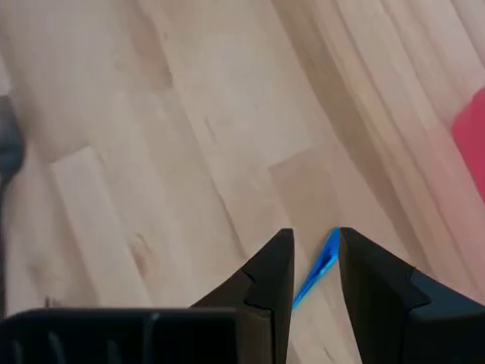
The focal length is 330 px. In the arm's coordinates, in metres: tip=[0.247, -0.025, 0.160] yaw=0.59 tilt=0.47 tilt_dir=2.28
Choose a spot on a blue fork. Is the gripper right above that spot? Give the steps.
Blue fork: pixel (319, 270)
Where the gripper would land: (315, 226)
Gap right in the image: about 0.004 m
Gap up in the image: about -0.036 m
Image right, in the arm's axes = (cos(yaw), sin(yaw)) = (cos(0.59), sin(0.59)) = (0.831, 0.556)
Image up, in the arm's axes = (-sin(yaw), cos(yaw)) = (-0.556, 0.831)
Move = gap right * image right + gap up * image up = 0.004 * (0.831, 0.556) + (-0.036) * (-0.556, 0.831) = (0.023, -0.028) m
New position = tip + move = (0.247, -0.025) + (0.023, -0.028) = (0.270, -0.053) m
Distance to move = sqrt(0.023^2 + (-0.028)^2) = 0.036 m
Lined up (within 0.02 m)? 0.036 >= 0.02, so no
